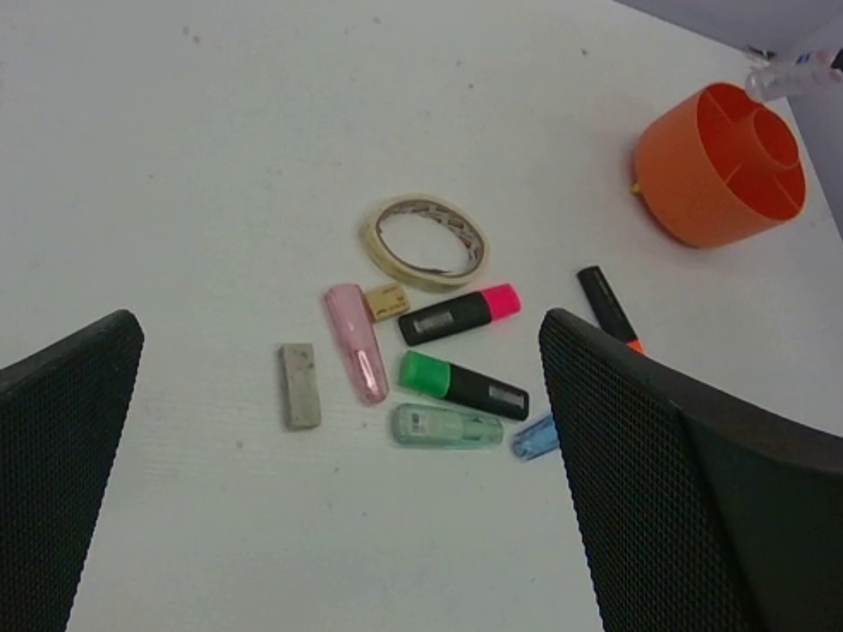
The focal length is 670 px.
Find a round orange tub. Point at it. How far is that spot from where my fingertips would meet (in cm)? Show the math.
Where the fingertips would meet: pixel (332, 361), depth: about 14.8 cm
Round orange tub: pixel (720, 172), depth: about 64.6 cm
Ahead = object depth - fingertip depth = 64.6 - 14.8 = 49.8 cm
Right of the fingertips: about 34.9 cm
Down from the fingertips: about -10.0 cm
Total distance = sqrt(ahead^2 + right^2 + down^2) = sqrt(49.8^2 + 34.9^2 + (-10.0)^2) = 61.6 cm
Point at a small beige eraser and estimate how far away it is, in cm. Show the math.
Location: (303, 401)
Edge pixels: (297, 344), (304, 428)
Size in the image = sqrt((304 - 297)^2 + (428 - 344)^2) = 84 px
Actual size: about 5.4 cm
Depth = focal length * actual size / size in the image = 670 * 5.4 / 84 = 43.1 cm
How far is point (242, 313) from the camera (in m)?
0.445
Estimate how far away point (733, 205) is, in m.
0.601
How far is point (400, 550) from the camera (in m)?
0.423
